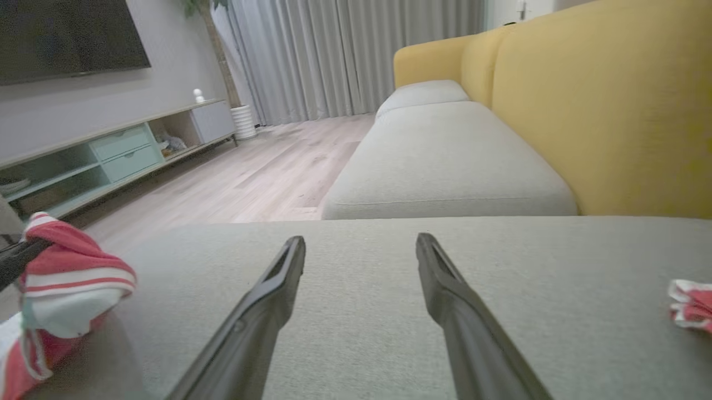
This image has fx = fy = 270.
Estimate the distance between the camera and pixel (271, 119). (in feet)
Around 12.7 ft.

How far away from the viewer does pixel (292, 271) sit, in feet?
0.3 ft or so.

Who is nearer to the camera, pixel (83, 58) or pixel (236, 337)?
Pixel (236, 337) is closest.

Which has the lower depth value, pixel (127, 132) or pixel (247, 38)?
Pixel (127, 132) is closer to the camera.

